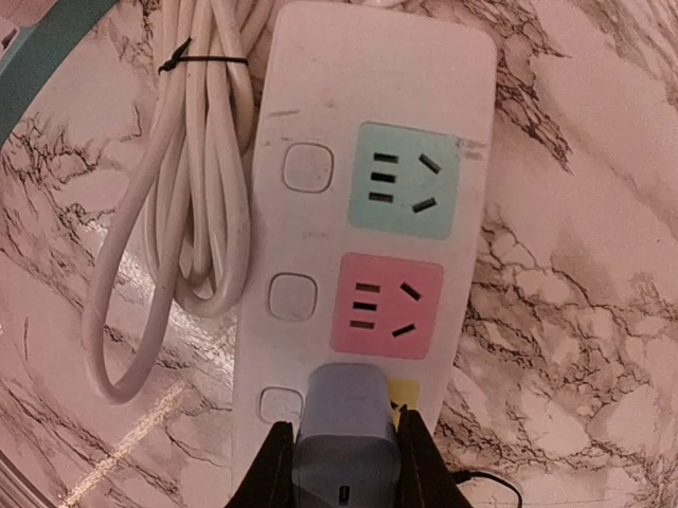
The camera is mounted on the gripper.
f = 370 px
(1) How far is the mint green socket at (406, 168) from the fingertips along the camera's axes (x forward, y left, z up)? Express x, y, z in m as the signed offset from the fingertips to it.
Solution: (0.018, -0.023, 0.078)
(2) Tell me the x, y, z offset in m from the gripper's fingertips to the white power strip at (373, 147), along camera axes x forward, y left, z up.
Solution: (0.018, -0.012, 0.084)
